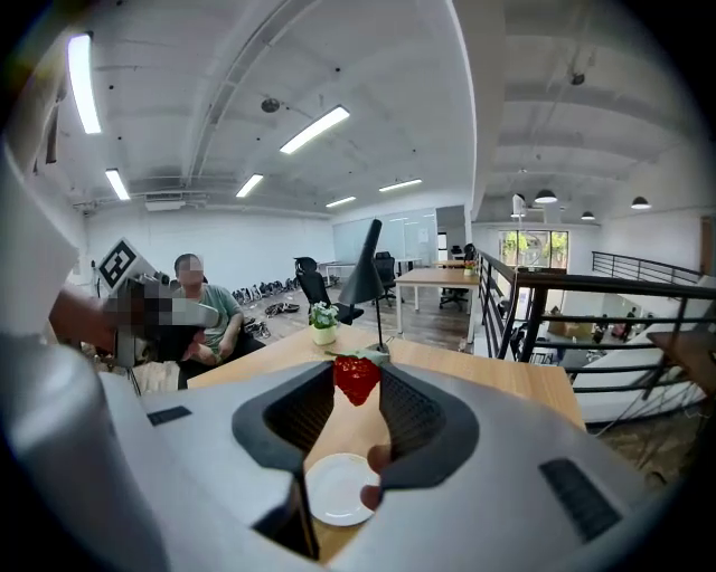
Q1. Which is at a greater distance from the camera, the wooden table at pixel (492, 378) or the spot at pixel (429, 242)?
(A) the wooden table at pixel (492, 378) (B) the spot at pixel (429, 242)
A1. B

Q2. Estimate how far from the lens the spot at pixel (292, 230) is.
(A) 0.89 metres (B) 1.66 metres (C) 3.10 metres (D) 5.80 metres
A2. D

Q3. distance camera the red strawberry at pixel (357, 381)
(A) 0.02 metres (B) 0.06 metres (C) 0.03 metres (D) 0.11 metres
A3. D

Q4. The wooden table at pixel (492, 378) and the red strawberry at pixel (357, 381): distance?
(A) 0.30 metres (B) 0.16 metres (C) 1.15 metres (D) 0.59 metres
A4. D

